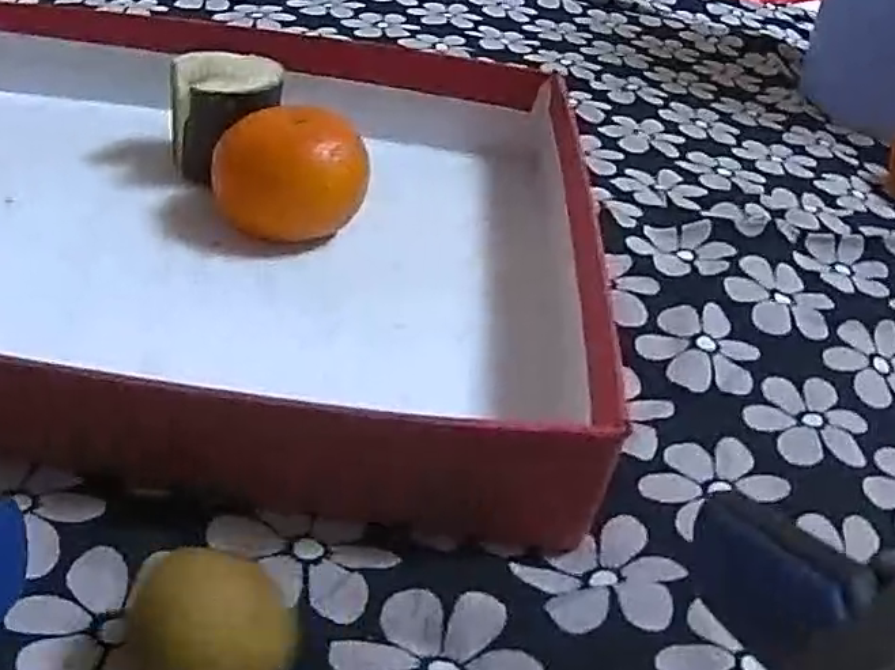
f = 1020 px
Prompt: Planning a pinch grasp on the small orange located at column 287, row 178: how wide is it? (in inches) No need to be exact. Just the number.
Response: 2

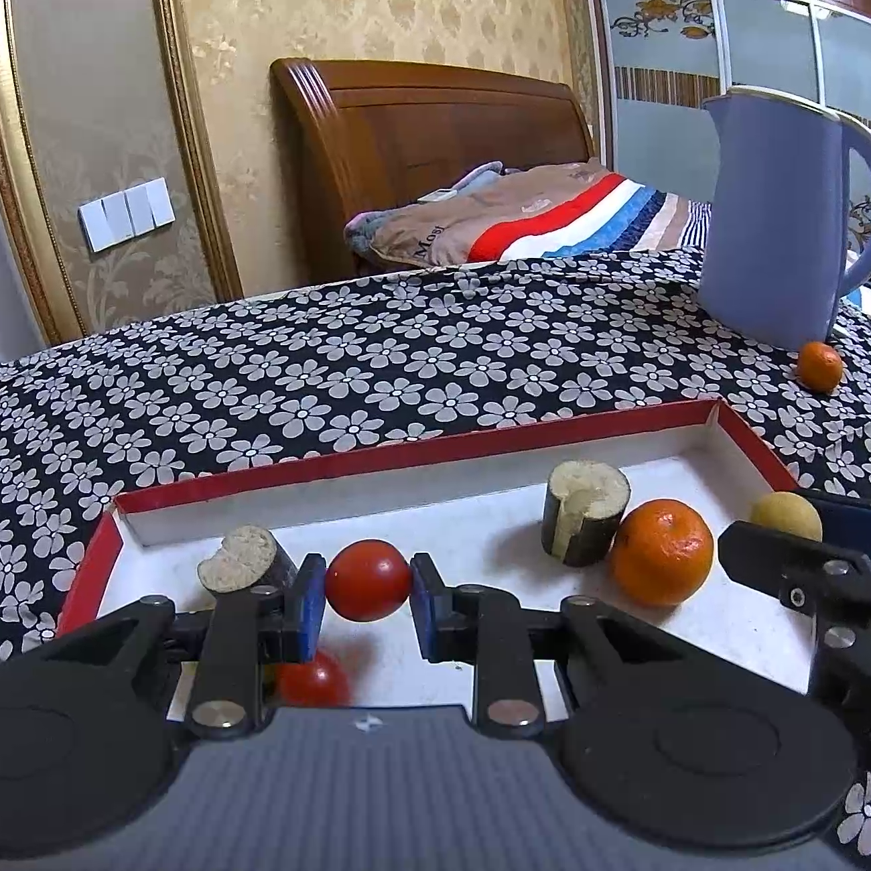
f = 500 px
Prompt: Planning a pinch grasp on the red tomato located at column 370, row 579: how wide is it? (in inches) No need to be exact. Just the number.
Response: 1

